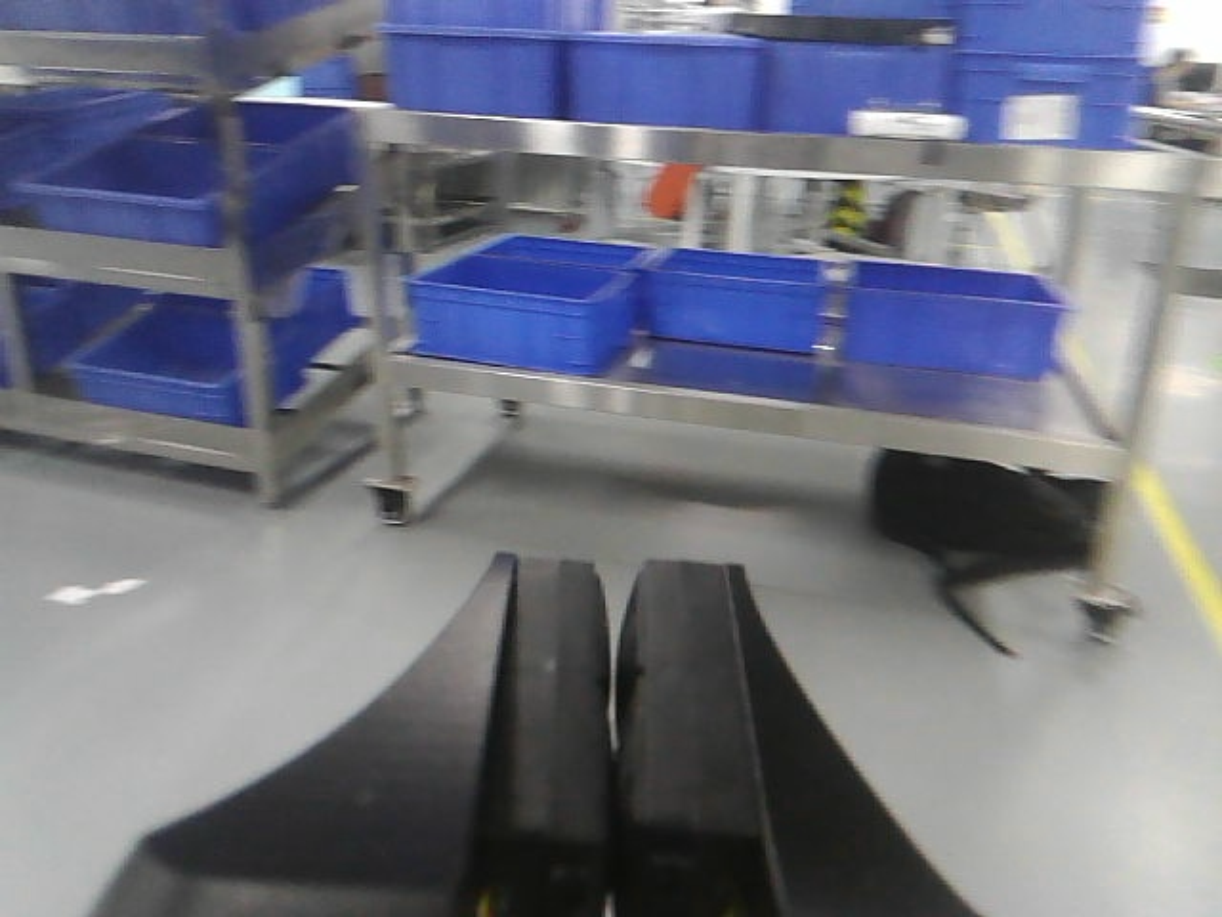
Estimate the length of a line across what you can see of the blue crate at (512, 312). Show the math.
Actual size: about 47.4 cm
Edge pixels: (411, 300), (631, 327)
Size in the image = sqrt((631 - 411)^2 + (327 - 300)^2) = 222 px
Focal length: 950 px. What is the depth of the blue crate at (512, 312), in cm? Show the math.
Distance from the camera = focal length * actual size / size in the image = 950 * 47.4 / 222 = 202.8 cm
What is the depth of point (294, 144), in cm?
208.7
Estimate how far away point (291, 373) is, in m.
2.255
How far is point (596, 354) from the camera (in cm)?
191.9
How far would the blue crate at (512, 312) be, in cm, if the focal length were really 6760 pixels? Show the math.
Distance from the camera = focal length * actual size / size in the image = 6760 * 47.4 / 222 = 1443.4 cm
